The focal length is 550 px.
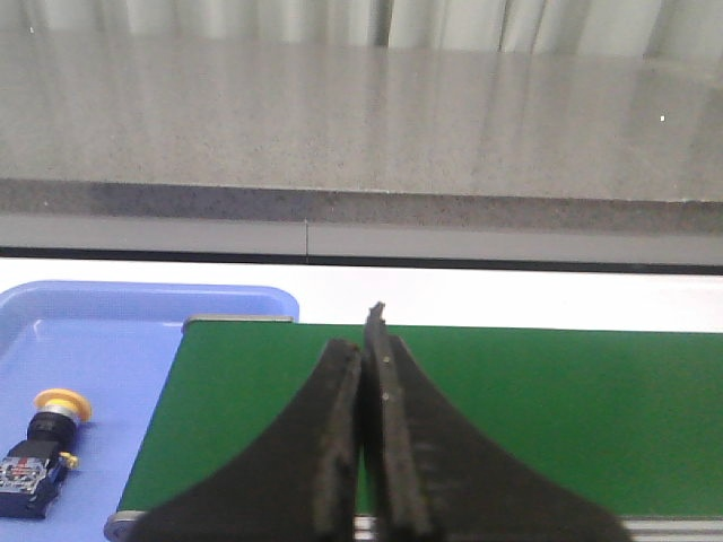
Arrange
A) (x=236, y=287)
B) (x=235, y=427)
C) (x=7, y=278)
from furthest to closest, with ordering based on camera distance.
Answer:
1. (x=7, y=278)
2. (x=236, y=287)
3. (x=235, y=427)

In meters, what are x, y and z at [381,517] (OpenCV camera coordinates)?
(0.003, 0.037, 0.077)

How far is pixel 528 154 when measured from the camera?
63.4 cm

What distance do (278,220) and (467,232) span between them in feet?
0.64

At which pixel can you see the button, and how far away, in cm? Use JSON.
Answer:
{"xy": [44, 451], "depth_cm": 35.8}

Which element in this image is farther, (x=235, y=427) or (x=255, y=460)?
(x=235, y=427)

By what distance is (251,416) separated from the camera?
13.62 inches

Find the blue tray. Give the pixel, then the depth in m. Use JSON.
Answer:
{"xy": [125, 340], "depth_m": 0.481}

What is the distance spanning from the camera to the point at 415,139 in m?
0.66

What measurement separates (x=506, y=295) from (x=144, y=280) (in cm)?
36.6

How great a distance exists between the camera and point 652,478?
1.049 feet

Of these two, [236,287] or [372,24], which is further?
[372,24]

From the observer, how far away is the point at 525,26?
973 mm

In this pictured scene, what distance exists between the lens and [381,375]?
9.4 cm

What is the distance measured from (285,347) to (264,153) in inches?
10.78

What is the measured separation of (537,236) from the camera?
58.8cm

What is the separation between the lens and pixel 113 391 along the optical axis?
43.7cm

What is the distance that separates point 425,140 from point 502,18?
0.44m

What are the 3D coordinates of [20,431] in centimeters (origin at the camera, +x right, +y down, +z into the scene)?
(-24.8, 13.5, 40.5)

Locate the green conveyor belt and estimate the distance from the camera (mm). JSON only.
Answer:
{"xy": [542, 395], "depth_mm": 367}
